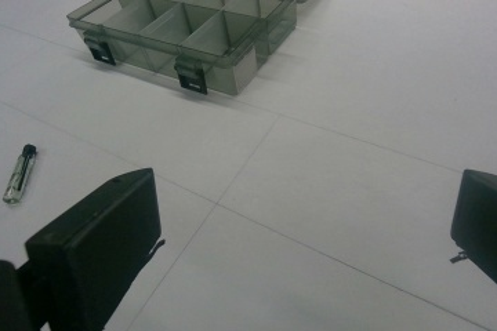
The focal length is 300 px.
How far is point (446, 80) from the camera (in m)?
0.261
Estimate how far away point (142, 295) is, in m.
0.172
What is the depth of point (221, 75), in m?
0.247
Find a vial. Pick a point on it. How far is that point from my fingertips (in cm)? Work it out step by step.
Where the fingertips would meet: pixel (299, 182), depth ~ 11.2 cm
Vial: pixel (18, 174), depth ~ 22.3 cm
Ahead = object depth - fingertip depth = 22.3 - 11.2 = 11.1 cm
Right of the fingertips ~ -20.2 cm
Down from the fingertips ~ 0.0 cm
Distance = sqrt(ahead**2 + right**2 + down**2) = sqrt(11.1**2 + (-20.2)**2 + 0.0**2) = 23.0 cm
